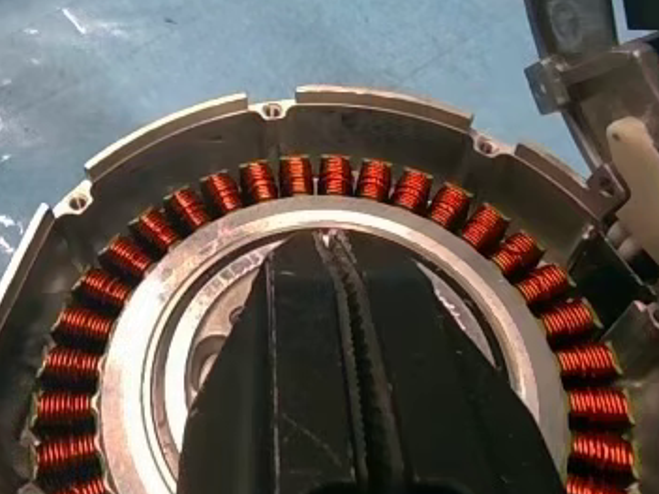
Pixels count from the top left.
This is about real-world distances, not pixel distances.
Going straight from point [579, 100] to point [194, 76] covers 92 millimeters.
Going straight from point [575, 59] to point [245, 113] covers 50 millimeters.
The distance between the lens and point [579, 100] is 107 millimeters.
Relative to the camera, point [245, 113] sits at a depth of 120 millimeters.
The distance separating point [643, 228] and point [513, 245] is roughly 18 millimeters.
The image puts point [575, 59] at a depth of 105 millimeters.
